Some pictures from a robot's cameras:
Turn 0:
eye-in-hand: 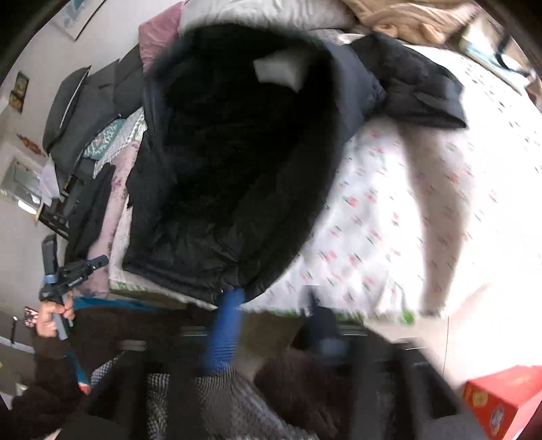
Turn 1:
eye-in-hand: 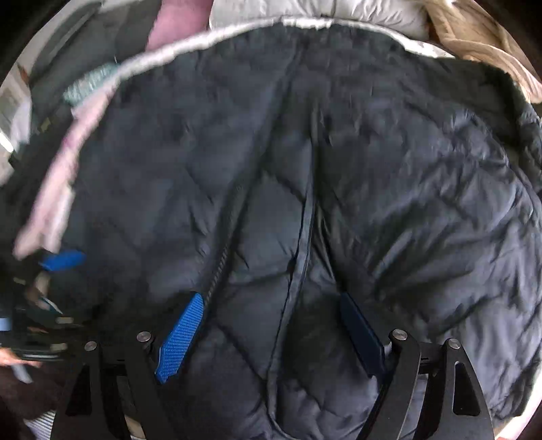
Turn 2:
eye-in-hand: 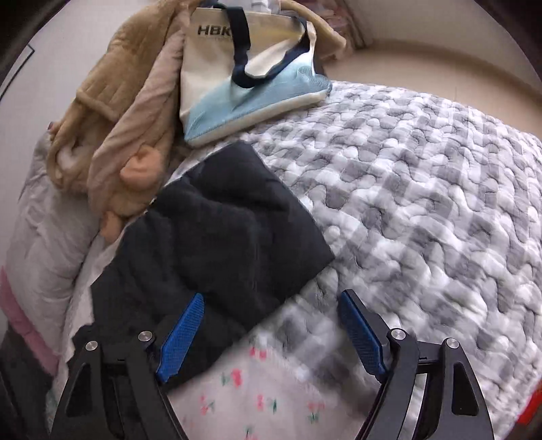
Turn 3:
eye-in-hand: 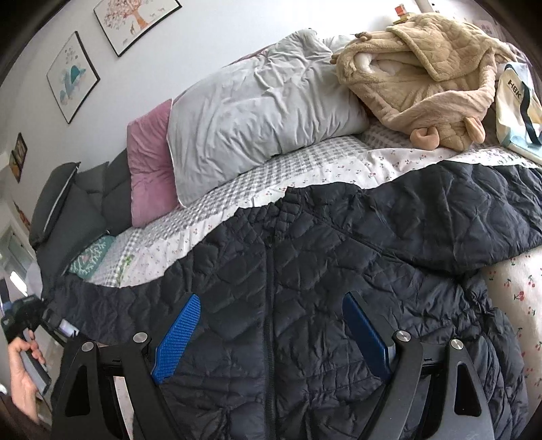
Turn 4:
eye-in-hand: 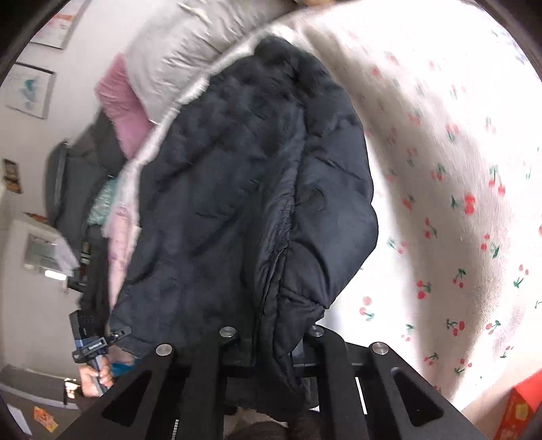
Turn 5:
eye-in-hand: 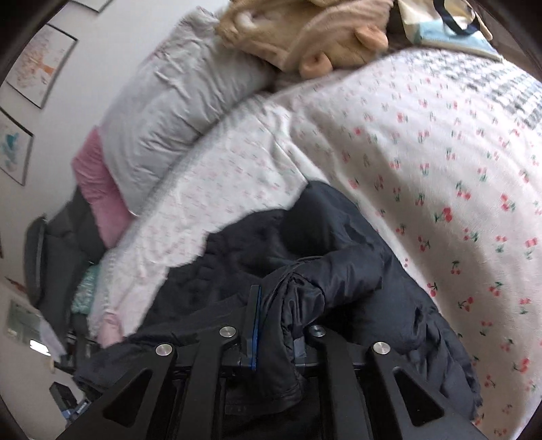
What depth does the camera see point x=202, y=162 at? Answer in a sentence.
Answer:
It's roughly 0.49 m from the lens.
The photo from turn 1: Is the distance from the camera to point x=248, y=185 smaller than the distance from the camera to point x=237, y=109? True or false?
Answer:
True.
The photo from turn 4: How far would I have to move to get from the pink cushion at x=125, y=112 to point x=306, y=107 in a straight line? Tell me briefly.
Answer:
Close to 1.20 m.
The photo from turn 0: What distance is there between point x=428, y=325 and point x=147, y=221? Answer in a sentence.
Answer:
My estimate is 0.53 m.
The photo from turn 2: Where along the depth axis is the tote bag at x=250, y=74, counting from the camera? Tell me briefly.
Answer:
0.22 m from the camera.
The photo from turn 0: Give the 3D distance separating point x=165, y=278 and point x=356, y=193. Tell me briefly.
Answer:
About 0.36 m.
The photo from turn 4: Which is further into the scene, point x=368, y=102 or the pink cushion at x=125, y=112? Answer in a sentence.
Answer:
The pink cushion at x=125, y=112 is more distant.
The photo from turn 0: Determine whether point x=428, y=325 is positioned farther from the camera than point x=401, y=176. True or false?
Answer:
False.
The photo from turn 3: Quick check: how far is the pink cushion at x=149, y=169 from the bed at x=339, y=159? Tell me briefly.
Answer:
About 0.89 m, straight-line.
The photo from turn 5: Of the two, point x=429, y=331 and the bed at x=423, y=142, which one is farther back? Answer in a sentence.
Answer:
It would be the bed at x=423, y=142.
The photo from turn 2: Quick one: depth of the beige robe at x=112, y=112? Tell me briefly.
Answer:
0.31 m from the camera.
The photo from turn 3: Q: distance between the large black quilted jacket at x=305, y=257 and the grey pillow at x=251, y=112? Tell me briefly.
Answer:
0.55 m
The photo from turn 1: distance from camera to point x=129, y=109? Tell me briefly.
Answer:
Roughly 0.24 m from the viewpoint.
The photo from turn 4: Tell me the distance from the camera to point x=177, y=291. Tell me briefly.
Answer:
0.28 m.
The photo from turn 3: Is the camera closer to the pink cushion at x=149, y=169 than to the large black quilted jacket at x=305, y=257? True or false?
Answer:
False.
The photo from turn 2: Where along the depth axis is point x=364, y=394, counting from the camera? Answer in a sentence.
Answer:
I'd estimate 0.07 m.
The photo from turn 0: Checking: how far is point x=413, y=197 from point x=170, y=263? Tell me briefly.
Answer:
About 0.41 m.
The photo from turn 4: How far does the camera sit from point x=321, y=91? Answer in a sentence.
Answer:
I'd estimate 0.18 m.
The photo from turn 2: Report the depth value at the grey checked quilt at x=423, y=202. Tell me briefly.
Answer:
Close to 0.10 m.
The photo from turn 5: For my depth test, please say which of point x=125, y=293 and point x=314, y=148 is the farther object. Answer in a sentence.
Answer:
I think point x=125, y=293.
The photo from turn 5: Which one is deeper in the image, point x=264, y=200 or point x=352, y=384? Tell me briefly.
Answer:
Looks like point x=264, y=200.
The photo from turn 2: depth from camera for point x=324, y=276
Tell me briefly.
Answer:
Looks like 0.12 m.
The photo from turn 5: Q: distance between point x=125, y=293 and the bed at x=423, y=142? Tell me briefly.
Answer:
Approximately 0.83 m.
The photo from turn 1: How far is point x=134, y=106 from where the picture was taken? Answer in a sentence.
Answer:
Point x=134, y=106 sits about 0.24 m away.
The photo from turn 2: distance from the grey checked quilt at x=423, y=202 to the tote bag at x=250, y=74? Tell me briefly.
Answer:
Roughly 0.26 m in a straight line.
